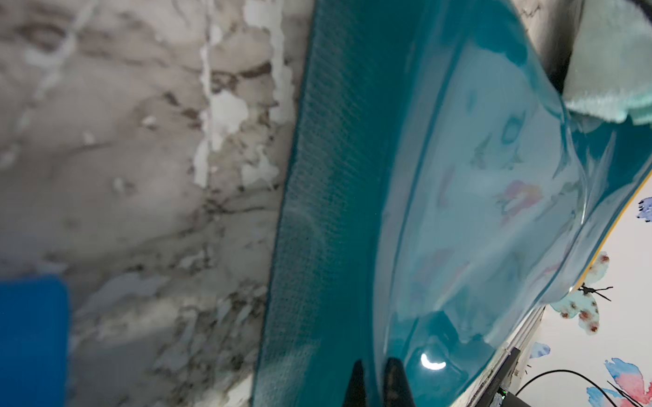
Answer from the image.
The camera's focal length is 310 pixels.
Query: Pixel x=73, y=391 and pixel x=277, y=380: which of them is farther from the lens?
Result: pixel x=277, y=380
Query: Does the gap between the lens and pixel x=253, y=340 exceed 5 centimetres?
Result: yes
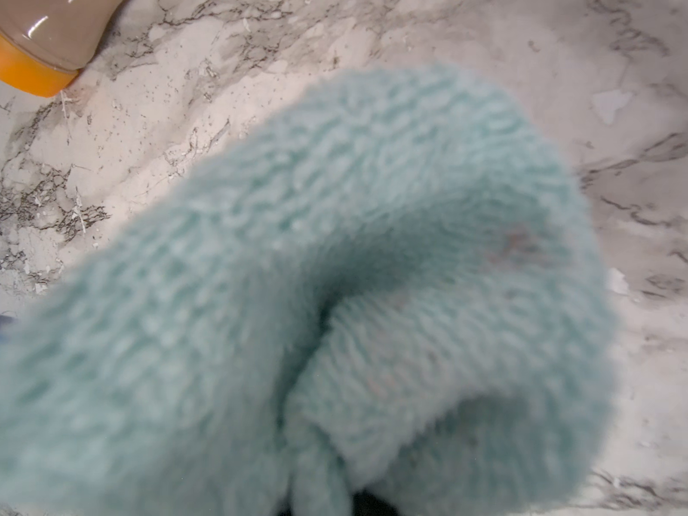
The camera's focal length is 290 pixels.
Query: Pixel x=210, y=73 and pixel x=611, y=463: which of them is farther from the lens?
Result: pixel x=210, y=73
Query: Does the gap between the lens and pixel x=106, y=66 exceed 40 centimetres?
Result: no
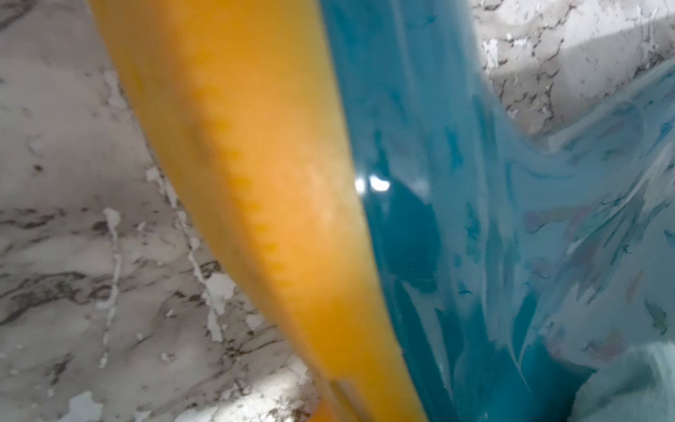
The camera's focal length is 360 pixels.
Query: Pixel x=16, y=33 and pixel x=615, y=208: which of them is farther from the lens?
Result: pixel x=615, y=208
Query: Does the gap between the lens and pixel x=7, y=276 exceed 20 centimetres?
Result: no
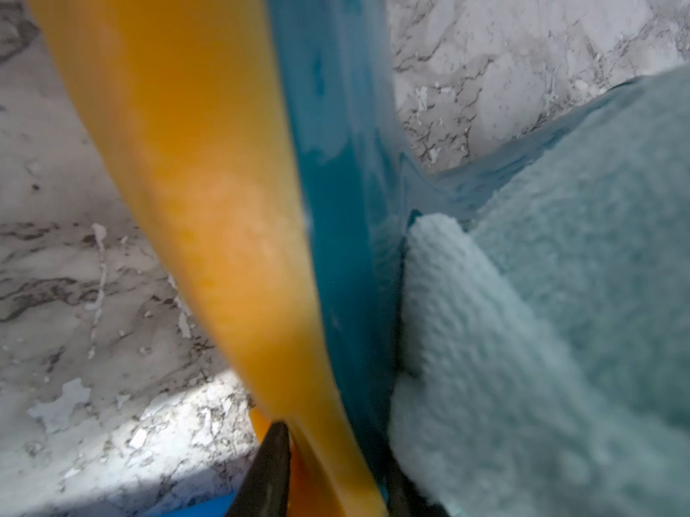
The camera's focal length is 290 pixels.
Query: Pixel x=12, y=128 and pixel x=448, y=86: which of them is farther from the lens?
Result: pixel x=448, y=86
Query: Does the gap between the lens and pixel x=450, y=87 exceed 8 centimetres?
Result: yes
